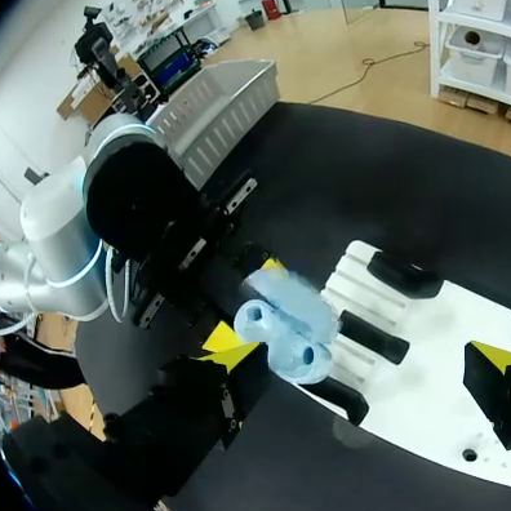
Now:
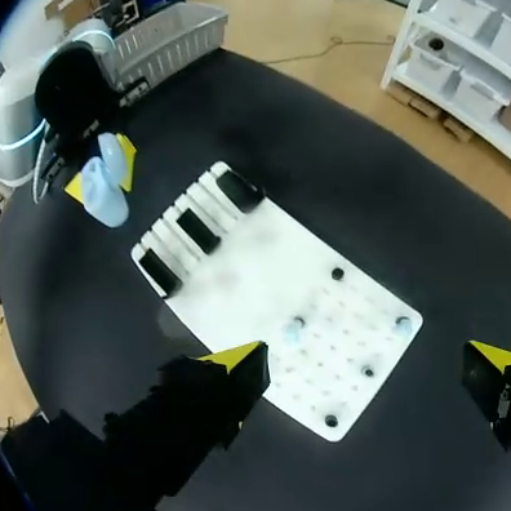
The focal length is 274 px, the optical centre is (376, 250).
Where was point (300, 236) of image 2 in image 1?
[481, 308]
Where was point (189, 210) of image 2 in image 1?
[346, 313]
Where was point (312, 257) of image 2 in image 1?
[500, 327]
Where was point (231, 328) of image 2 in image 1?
[431, 423]
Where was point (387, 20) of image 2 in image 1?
[406, 27]
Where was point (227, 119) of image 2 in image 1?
[336, 185]
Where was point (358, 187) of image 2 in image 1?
out of view
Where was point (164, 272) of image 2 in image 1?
[338, 391]
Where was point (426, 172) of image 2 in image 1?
out of view
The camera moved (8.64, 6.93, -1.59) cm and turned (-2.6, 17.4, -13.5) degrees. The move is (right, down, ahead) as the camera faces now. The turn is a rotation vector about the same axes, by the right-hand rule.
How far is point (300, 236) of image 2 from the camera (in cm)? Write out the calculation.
Match in image 1: (481, 308)
Lens distortion: too large to triangulate
Estimated depth ≈ 27.2 cm
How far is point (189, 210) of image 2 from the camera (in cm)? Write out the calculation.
Match in image 1: (346, 313)
Lens distortion: too large to triangulate
Estimated depth ≈ 22.5 cm
